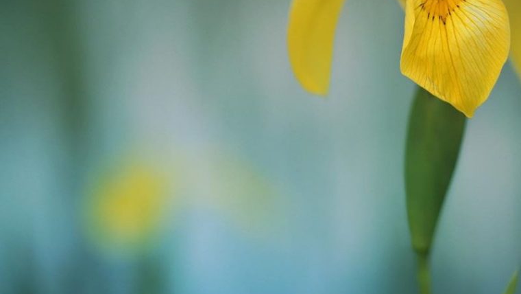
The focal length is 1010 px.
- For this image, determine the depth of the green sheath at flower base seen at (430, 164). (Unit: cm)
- 27.7 centimetres
